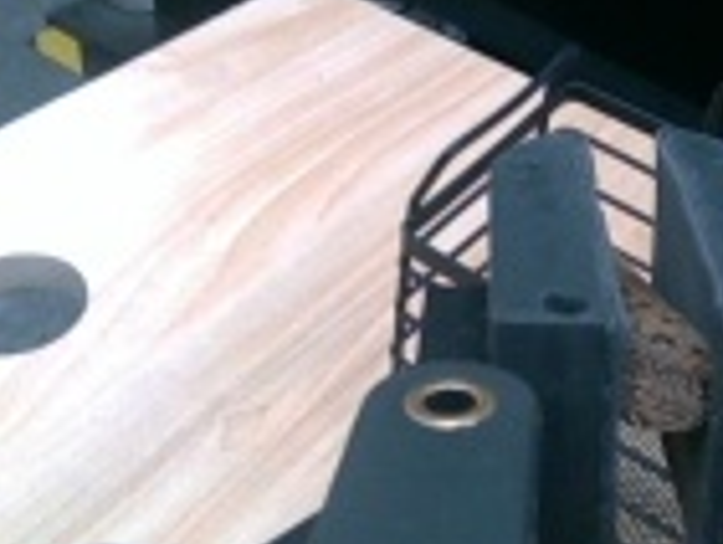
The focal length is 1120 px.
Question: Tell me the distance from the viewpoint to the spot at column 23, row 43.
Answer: Roughly 61.6 inches

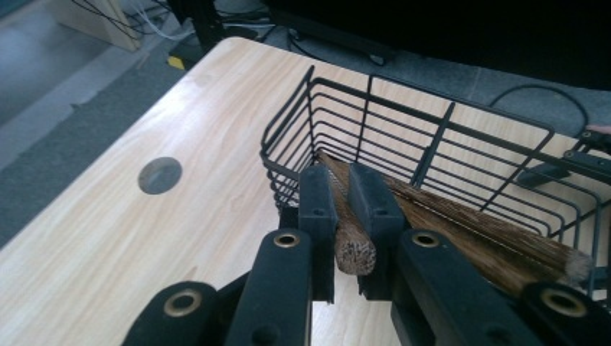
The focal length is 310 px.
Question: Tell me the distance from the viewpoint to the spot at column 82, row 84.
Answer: Roughly 52.9 inches

